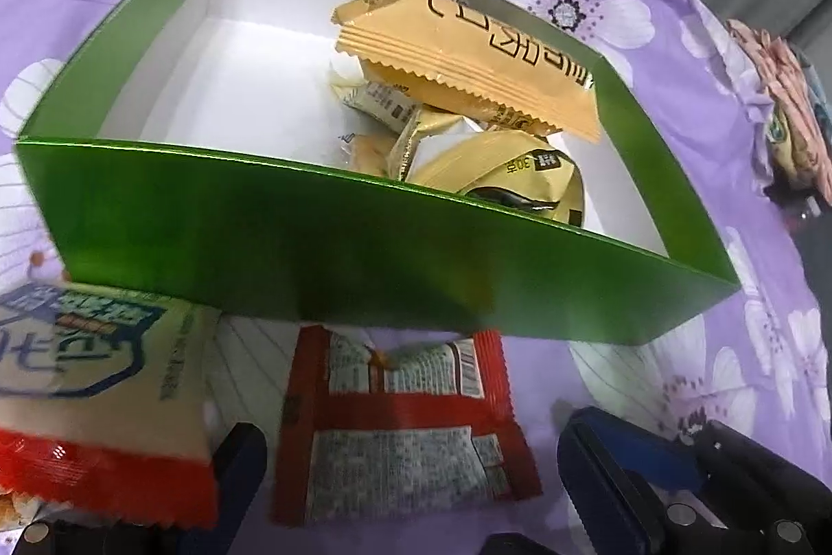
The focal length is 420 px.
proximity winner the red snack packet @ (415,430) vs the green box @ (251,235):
The green box.
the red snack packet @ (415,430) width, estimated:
4.9 cm.
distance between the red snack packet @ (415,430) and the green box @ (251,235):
7.2 cm.
